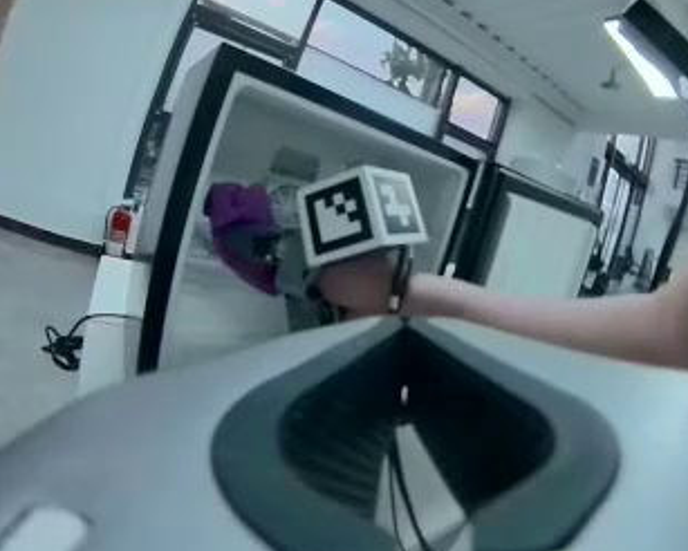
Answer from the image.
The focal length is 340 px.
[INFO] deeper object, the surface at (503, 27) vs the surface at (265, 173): surface at (503, 27)
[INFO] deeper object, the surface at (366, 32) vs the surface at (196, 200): surface at (366, 32)
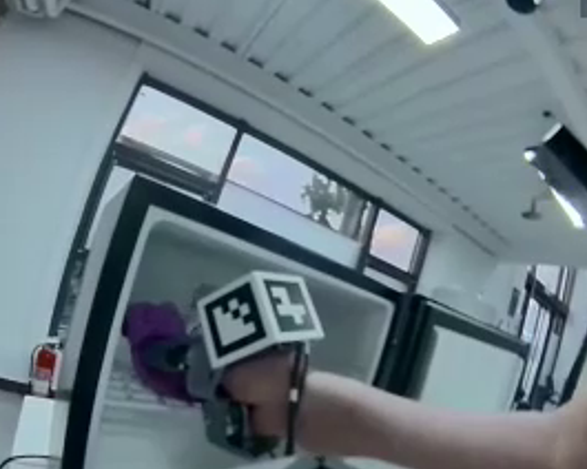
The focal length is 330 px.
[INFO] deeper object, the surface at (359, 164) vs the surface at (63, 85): surface at (359, 164)
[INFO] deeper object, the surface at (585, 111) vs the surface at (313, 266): surface at (585, 111)
